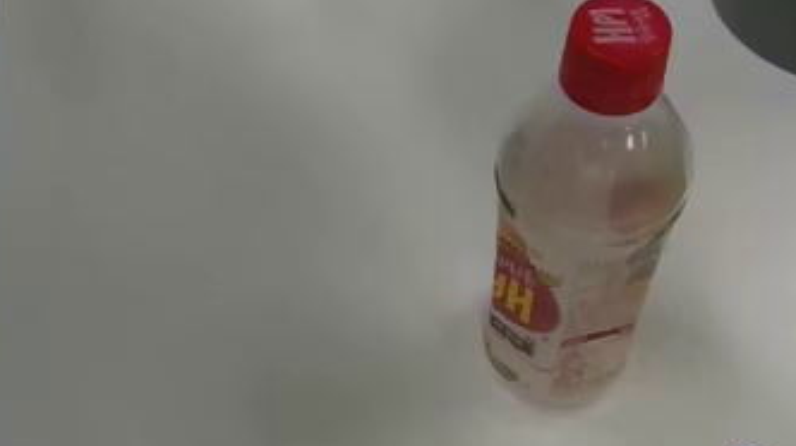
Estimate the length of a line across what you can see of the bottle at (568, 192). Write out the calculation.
Physical size ≈ 6.1 cm
Opposite edges: (497, 166), (668, 229)
Size in the image = sqrt((668 - 497)^2 + (229 - 166)^2) = 182 px
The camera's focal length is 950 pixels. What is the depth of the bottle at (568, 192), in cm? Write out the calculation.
Distance = focal length * physical size / size in the image = 950 * 6.1 / 182 = 31.8 cm
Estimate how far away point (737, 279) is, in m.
0.46
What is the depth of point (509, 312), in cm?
38.7
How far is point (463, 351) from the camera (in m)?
0.45
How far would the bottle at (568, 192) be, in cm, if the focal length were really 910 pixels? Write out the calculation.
Distance = focal length * physical size / size in the image = 910 * 6.1 / 182 = 30.5 cm
